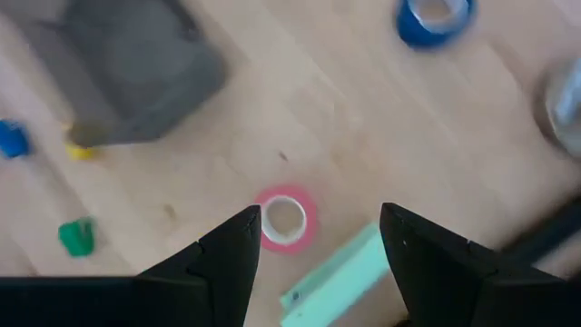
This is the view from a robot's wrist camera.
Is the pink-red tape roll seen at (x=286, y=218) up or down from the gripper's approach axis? Down.
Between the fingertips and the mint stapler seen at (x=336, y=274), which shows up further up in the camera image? The fingertips.
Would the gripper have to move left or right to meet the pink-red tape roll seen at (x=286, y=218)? Left.
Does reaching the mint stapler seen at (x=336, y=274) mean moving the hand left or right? Right.
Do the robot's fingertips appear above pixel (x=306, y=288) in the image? Yes.
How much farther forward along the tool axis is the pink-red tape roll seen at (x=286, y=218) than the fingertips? 15.7 cm.
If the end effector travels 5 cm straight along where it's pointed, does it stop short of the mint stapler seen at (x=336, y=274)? Yes.
